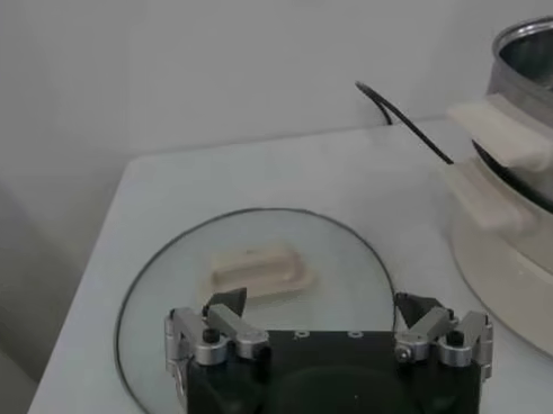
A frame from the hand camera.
pixel column 50, row 116 depth estimate = 56.1cm
pixel column 399, row 50 distance from lens = 57.3cm
estimated depth of pixel column 219, row 146 = 62.9cm
estimated depth of pixel column 207, row 232 = 45.7cm
viewer distance to pixel column 296, row 84 = 58.5cm
camera range to pixel column 389, row 151 = 57.8cm
3D distance between pixel column 168, row 23 and pixel column 399, row 50 = 34.3cm
